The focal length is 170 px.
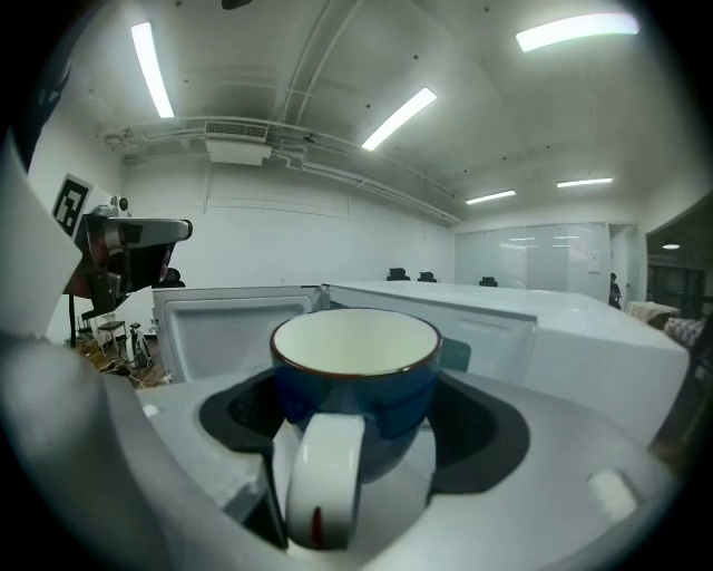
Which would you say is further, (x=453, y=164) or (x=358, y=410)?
(x=453, y=164)

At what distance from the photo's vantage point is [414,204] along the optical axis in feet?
13.038

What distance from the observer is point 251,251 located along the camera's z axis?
8.515ft

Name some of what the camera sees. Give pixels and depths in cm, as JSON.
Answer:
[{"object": "cup", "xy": [357, 385], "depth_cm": 6.9}]

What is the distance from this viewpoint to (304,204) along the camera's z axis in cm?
298.5

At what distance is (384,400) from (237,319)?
33.5 cm

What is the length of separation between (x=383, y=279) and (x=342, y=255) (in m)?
1.223

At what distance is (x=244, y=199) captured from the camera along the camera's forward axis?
2.430m

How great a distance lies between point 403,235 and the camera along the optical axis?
432.3cm

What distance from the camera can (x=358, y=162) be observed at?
10.951 feet

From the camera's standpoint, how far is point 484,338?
109 mm

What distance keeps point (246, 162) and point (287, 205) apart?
3.523ft

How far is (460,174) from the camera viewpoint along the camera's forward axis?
374.7 cm

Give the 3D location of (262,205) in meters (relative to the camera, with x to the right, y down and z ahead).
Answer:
(-1.688, -1.403, 2.602)

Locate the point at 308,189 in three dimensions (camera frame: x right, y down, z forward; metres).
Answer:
(-0.966, -1.880, 2.979)

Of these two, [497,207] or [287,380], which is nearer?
[287,380]

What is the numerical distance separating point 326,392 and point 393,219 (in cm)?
449.5

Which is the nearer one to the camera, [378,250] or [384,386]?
[384,386]
